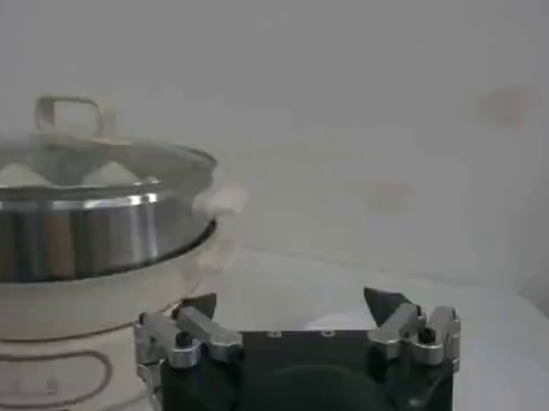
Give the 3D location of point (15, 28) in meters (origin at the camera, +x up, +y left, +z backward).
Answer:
(0.356, 0.523, -0.732)

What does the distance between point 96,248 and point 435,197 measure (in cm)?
55.9

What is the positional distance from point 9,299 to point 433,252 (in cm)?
63.5

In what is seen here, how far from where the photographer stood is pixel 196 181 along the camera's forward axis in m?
0.34

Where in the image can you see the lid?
[72,156]

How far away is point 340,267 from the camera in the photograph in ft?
2.25

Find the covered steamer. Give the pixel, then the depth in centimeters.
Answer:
[38, 240], 25.9 centimeters

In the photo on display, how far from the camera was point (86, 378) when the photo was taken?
0.31m

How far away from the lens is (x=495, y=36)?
1.834ft

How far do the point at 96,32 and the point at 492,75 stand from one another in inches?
28.05

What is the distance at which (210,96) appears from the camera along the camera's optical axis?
2.246ft

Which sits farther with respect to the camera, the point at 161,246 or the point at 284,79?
the point at 284,79

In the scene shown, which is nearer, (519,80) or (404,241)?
(519,80)

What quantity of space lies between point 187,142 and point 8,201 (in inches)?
18.90

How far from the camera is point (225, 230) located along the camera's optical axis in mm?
741

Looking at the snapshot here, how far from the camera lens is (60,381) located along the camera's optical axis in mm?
297

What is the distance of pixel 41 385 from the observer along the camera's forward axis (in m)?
0.29

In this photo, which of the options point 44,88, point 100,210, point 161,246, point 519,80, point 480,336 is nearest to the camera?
point 100,210

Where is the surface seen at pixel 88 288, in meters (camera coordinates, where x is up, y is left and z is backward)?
(-0.065, 0.146, -0.283)
